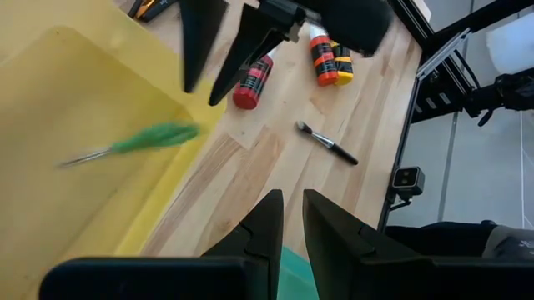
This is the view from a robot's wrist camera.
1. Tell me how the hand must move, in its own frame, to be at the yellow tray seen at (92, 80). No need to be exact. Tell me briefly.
Go 19 cm left, 3 cm up and 18 cm forward.
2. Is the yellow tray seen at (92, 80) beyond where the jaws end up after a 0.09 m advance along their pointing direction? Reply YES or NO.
YES
